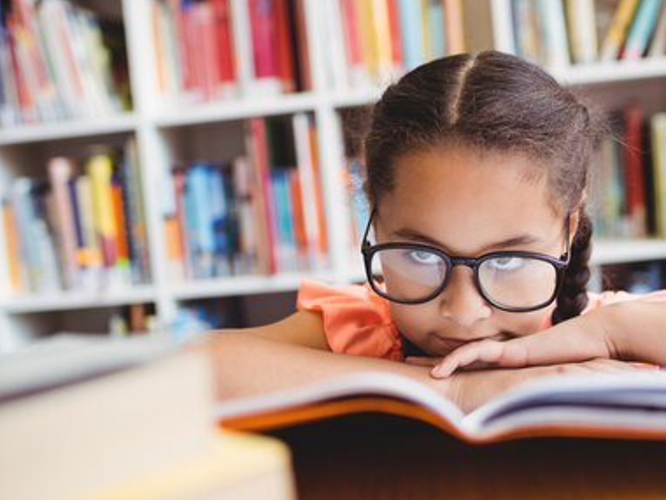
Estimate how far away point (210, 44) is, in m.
1.899
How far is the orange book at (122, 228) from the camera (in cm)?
192.0
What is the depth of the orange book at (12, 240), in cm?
199.0
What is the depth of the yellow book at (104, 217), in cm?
190.4
